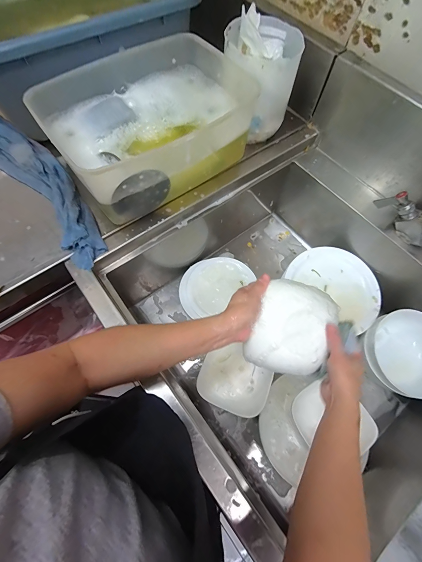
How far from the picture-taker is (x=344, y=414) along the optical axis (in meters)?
0.34

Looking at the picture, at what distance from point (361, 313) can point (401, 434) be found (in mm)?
262

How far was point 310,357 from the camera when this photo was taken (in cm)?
39.7

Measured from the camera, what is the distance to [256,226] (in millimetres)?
809

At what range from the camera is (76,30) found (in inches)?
18.15

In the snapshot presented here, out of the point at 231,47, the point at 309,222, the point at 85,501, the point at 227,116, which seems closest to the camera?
the point at 85,501

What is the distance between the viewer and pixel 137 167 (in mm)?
413

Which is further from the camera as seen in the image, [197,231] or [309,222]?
[309,222]

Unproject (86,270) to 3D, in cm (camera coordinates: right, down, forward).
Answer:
(-23.4, -1.9, 48.5)

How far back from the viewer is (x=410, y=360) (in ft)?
1.97

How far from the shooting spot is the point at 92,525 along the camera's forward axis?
0.591 ft

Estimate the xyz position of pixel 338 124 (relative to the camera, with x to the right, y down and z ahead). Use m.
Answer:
(0.301, -0.368, 0.609)

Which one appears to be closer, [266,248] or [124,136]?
[124,136]

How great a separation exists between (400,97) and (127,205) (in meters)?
0.55

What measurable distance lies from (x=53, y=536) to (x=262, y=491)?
0.50 meters

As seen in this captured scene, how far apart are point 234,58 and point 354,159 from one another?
0.36 meters

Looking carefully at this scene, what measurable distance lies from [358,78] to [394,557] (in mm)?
878

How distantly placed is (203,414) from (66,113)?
27.18 inches

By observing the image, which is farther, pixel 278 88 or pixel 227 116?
pixel 278 88

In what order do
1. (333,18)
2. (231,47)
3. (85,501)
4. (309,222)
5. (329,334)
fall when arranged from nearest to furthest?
(85,501) < (329,334) < (231,47) < (333,18) < (309,222)

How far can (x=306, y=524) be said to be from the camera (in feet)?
0.90

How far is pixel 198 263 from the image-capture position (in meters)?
0.72

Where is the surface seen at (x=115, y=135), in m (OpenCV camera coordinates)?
(-0.184, -0.281, 0.499)
